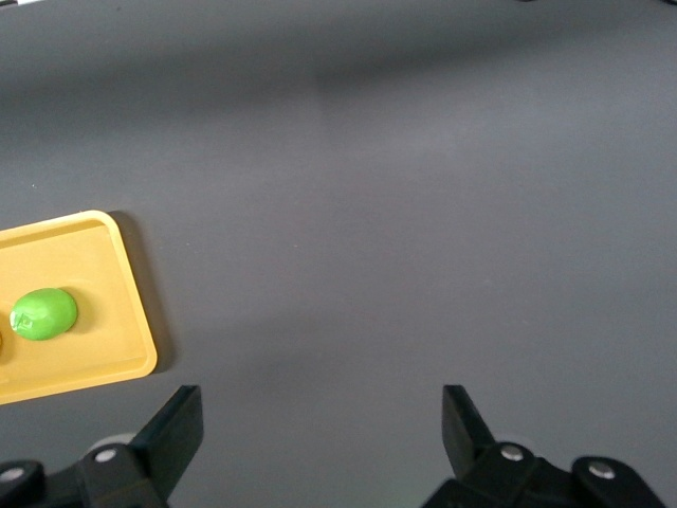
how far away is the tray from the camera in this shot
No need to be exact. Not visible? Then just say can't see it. 67 centimeters
